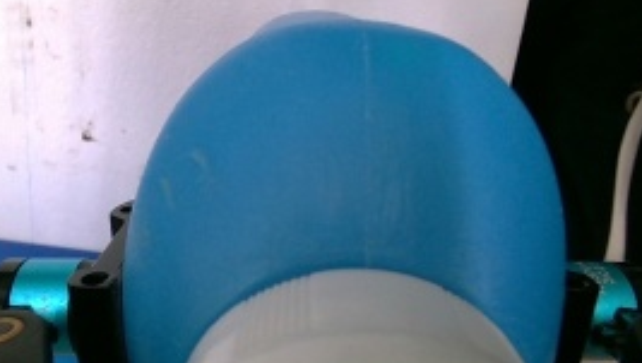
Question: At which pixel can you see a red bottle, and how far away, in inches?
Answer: There isn't a red bottle in this view.

Question: Locate a bottle with one point.
Answer: (354, 186)

Question: Quick one: depth of point (37, 304) in inches? Roughly is fine.
Answer: Roughly 4 inches

Question: Need depth of point (494, 299) from the camera. (Unit: inches) Roughly is fine.
Answer: Roughly 3 inches

